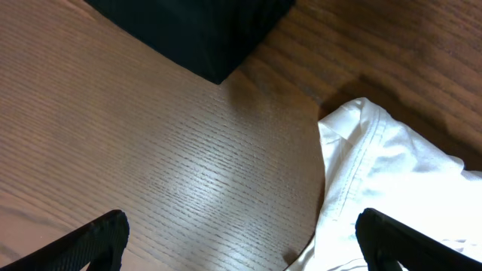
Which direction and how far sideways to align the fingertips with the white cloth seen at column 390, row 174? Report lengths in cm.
Right 10.2 cm

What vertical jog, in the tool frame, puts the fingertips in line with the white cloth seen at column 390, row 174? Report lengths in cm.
Down 2.5 cm

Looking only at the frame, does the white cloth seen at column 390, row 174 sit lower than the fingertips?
No

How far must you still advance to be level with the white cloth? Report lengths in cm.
6.8 cm

